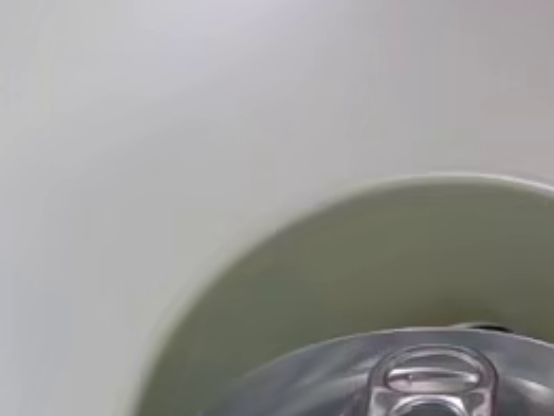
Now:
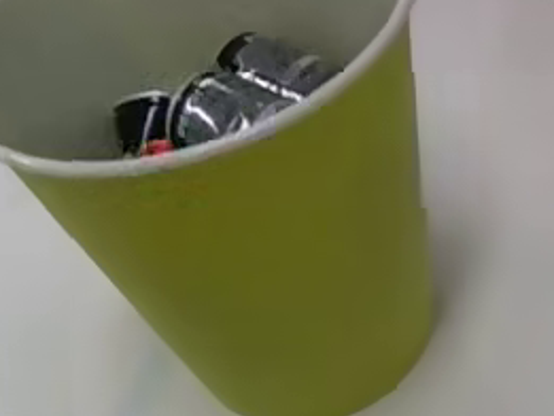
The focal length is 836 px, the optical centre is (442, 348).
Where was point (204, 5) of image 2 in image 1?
[441, 280]
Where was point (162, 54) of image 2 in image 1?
[364, 320]
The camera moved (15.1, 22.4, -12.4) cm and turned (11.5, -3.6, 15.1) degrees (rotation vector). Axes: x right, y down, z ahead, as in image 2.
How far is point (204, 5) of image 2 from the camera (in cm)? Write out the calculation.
Same point in image 1: (441, 280)
Lens distortion: small
Without the rotation = (441, 280) rotated by (-11.5, 3.6, -15.1) degrees = (498, 442)
Parallax in y = 442 - 5 = 437 px
Pixels from centre = 442 - 348 = 94 px
Depth = (focal length * move down - pixels from centre * move ahead) / parallax = (836 * 22.4 - 94 * (-12.4)) / 437 = (18726.4 - (-1165.6)) / 437 = 19892 / 437 = 45.5 cm
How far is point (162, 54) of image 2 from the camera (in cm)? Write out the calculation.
Same point in image 1: (364, 320)
Lens distortion: small
Without the rotation = (364, 320) rotated by (-11.5, 3.6, -15.1) degrees = (433, 502)
Parallax in y = 502 - 54 = 448 px
Pixels from centre = 502 - 348 = 154 px
Depth = (focal length * move down - pixels from centre * move ahead) / parallax = (836 * 22.4 - 154 * (-12.4)) / 448 = (18726.4 - (-1909.6)) / 448 = 20636 / 448 = 46.1 cm
